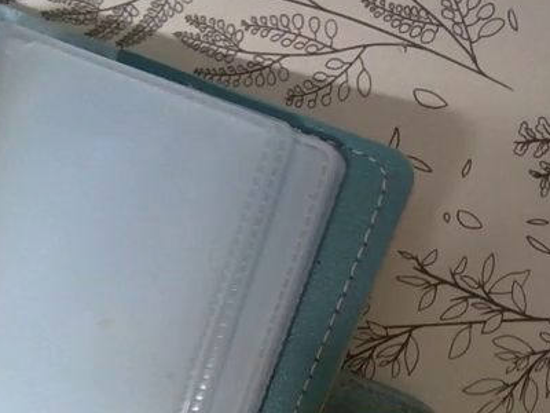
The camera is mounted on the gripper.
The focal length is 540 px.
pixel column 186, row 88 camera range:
10 cm
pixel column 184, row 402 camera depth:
10 cm
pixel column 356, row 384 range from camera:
10 cm
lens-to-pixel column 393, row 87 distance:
10 cm
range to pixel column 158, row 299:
10 cm
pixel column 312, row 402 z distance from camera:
10 cm
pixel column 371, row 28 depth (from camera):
10 cm
